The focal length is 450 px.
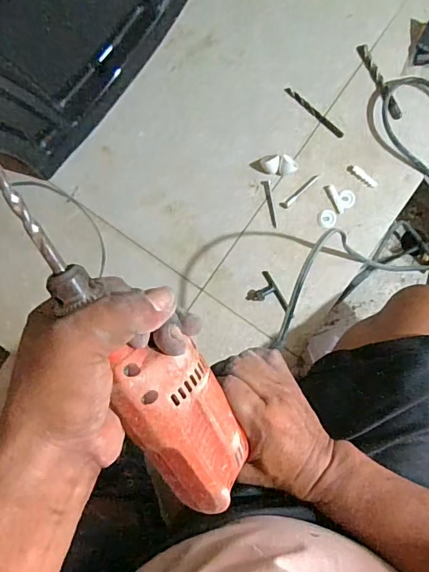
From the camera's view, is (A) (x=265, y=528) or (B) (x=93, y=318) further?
(A) (x=265, y=528)

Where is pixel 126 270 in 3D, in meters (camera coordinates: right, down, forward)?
(-0.122, -0.018, 0.672)

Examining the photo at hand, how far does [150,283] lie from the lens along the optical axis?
2.169ft

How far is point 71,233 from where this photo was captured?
684 mm

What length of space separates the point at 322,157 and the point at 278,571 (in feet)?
1.811

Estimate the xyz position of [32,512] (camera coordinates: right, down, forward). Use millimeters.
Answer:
(-98, 124, 244)

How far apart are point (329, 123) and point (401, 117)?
10.6 centimetres

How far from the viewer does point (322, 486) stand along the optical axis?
1.223 ft

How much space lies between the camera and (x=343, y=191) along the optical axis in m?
0.660

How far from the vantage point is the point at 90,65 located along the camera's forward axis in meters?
0.665

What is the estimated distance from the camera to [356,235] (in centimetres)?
64.8

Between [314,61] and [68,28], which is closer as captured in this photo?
[68,28]

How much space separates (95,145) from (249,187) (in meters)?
0.229

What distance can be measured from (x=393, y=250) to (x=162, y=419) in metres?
0.606

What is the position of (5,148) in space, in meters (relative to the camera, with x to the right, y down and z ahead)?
(-0.258, -0.166, 0.626)

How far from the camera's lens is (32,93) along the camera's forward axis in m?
0.620

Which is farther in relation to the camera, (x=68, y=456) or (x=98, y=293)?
(x=98, y=293)

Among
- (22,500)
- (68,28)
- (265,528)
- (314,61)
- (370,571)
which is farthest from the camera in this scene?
(314,61)

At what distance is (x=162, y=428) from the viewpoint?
0.946ft

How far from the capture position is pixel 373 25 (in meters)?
0.685

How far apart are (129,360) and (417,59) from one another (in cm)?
63.7

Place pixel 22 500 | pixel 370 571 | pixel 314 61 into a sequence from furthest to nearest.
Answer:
pixel 314 61, pixel 370 571, pixel 22 500

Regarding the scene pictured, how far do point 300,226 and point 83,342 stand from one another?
0.470 m
